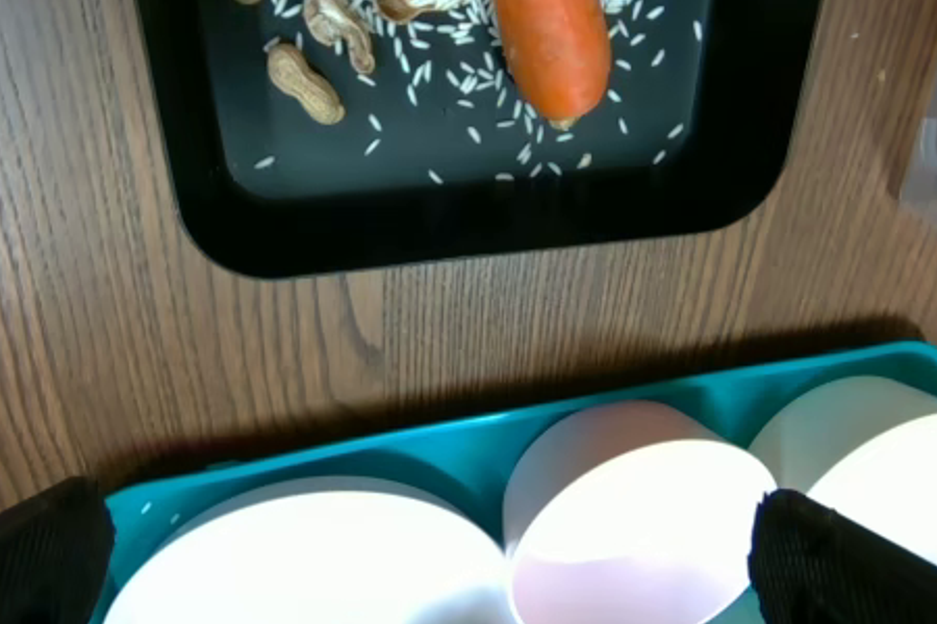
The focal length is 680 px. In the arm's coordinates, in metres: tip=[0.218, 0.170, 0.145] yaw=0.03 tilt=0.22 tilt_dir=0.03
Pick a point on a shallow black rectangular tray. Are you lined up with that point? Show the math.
Shallow black rectangular tray: at (350, 211)
Going straight down, the gripper lands at: (335, 183)
Gap right in the image ≈ 0.004 m
Gap up in the image ≈ -0.009 m
Image right, in the arm's axes = (cos(yaw), sin(yaw)) = (cos(0.03), sin(0.03)) = (1.000, 0.030)
Image up, in the arm's axes = (-sin(yaw), cos(yaw)) = (-0.030, 1.000)
Move = gap right × image right + gap up × image up = 0.004 × (1.000, 0.030) + (-0.009) × (-0.030, 1.000) = (0.004, -0.009) m
Goal = tip + move = (0.218, 0.170) + (0.004, -0.009) = (0.222, 0.161) m
Distance to move = √(0.004² + (-0.009)²) = 0.010 m
Lined up (within 0.02 m)? 0.010 < 0.02, so yes
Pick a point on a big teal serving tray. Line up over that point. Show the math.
Big teal serving tray: at (452, 458)
Going straight down, the gripper lands at: (335, 183)
Gap right in the image ≈ 0.042 m
Gap up in the image ≈ -0.126 m
Image right, in the arm's axes = (cos(yaw), sin(yaw)) = (cos(0.03), sin(0.03)) = (1.000, 0.030)
Image up, in the arm's axes = (-sin(yaw), cos(yaw)) = (-0.030, 1.000)
Move = gap right × image right + gap up × image up = 0.042 × (1.000, 0.030) + (-0.126) × (-0.030, 1.000) = (0.046, -0.125) m
Goal = tip + move = (0.218, 0.170) + (0.046, -0.125) = (0.264, 0.045) m
Distance to move = √(0.046² + (-0.125)²) = 0.133 m
Already lined up (within 0.02 m)? 0.133 ≥ 0.02, so no
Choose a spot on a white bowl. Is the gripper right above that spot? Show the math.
White bowl: at (881, 450)
Going straight down, the gripper lands at: (335, 183)
Gap right in the image ≈ 0.214 m
Gap up in the image ≈ -0.113 m
Image right, in the arm's axes = (cos(yaw), sin(yaw)) = (cos(0.03), sin(0.03)) = (1.000, 0.030)
Image up, in the arm's axes = (-sin(yaw), cos(yaw)) = (-0.030, 1.000)
Move = gap right × image right + gap up × image up = 0.214 × (1.000, 0.030) + (-0.113) × (-0.030, 1.000) = (0.217, -0.107) m
Goal = tip + move = (0.218, 0.170) + (0.217, -0.107) = (0.435, 0.063) m
Distance to move = √(0.217² + (-0.107)²) = 0.242 m
Lined up (within 0.02 m)? 0.242 ≥ 0.02, so no
